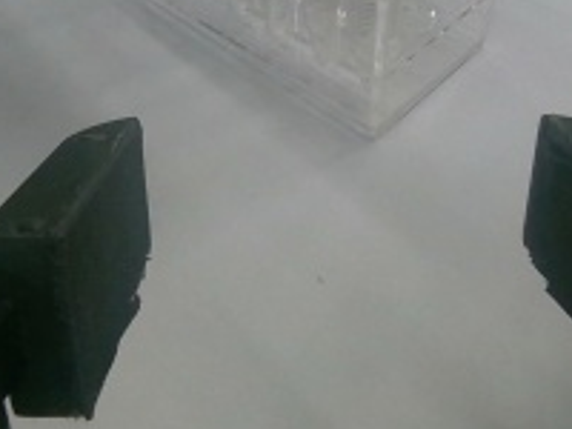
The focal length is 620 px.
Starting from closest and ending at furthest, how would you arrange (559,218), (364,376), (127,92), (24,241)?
(24,241) → (559,218) → (364,376) → (127,92)

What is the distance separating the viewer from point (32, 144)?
0.833 feet

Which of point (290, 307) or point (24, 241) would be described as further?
point (290, 307)

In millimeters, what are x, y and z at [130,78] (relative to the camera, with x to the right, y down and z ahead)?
(-70, -61, 275)

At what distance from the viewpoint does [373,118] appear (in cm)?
24.4

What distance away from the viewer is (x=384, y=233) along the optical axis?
0.224m

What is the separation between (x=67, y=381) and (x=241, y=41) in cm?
22.9

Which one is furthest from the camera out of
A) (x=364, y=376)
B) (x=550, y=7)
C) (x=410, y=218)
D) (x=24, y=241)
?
(x=550, y=7)

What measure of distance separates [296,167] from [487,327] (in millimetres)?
92

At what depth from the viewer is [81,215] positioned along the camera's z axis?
0.248ft

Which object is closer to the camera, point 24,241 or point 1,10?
point 24,241

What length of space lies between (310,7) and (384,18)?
0.139 feet

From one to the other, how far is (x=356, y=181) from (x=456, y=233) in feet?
0.137

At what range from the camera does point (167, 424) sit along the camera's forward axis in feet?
0.618

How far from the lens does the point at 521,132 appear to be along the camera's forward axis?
9.78 inches

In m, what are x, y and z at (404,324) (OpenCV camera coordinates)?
(0.038, 0.035, 0.203)

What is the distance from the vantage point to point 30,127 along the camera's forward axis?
26.0 cm

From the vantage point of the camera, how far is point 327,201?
233 mm

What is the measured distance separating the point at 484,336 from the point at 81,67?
0.206 meters

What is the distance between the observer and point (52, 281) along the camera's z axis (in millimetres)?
72

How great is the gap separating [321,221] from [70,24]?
0.169 m

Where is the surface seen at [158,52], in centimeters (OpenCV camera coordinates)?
(-5.9, -7.5, 28.5)

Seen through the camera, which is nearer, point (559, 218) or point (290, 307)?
point (559, 218)
